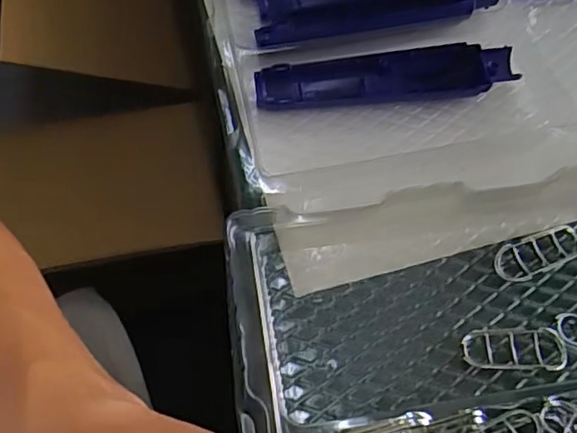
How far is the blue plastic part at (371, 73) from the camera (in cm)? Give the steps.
Opposite edges: (256, 88), (511, 64)
Actual span ≈ 17.0 cm
Apparent span = √((511 − 256)² + (88 − 64)²) = 256 px
Focal length ≈ 590 px
Distance from the camera = focal length × actual span / apparent span = 590 × 17.0 / 256 = 39.2 cm
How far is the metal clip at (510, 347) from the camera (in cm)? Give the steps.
Opposite edges: (462, 349), (567, 349)
Actual span ≈ 5.5 cm
Apparent span = 567 − 462 = 105 px
Distance from the camera = focal length × actual span / apparent span = 590 × 5.5 / 105 = 30.9 cm
